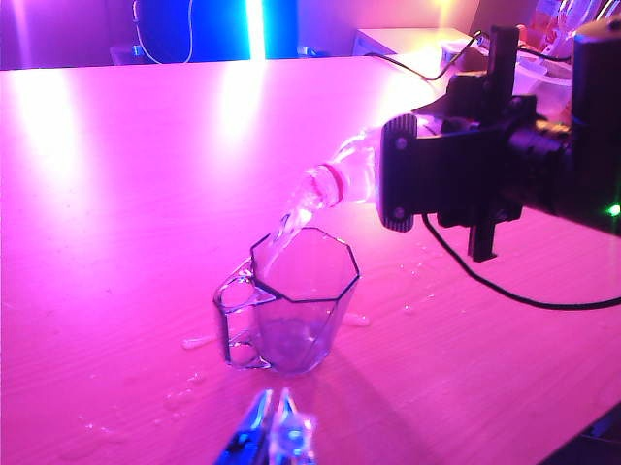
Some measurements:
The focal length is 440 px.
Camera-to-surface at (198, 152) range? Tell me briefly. Somewhere near 61.0 cm.
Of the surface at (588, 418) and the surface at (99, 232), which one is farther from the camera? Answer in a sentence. I think the surface at (99, 232).
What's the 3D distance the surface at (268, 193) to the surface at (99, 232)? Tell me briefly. Around 19.9 cm.
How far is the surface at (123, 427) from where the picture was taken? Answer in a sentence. Its depth is about 31.5 cm.
